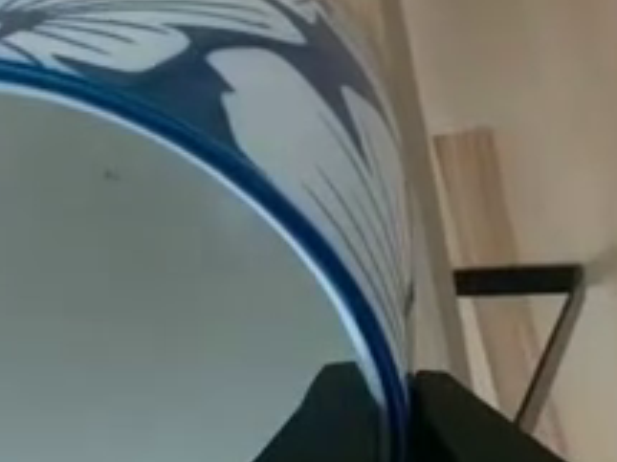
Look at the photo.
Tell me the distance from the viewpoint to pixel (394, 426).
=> 0.091 meters.
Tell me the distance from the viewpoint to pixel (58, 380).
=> 0.133 meters.
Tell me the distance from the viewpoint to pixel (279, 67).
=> 0.112 meters.
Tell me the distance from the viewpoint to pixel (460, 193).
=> 0.351 meters.
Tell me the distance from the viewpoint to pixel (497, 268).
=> 0.357 meters.
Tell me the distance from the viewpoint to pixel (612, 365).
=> 0.355 meters.
